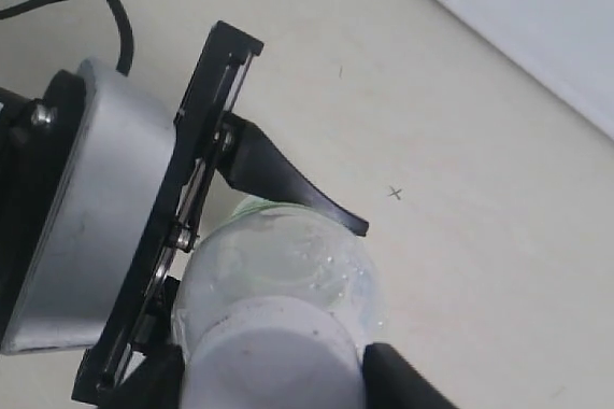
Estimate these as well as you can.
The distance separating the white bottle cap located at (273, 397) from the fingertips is 1.6 cm.
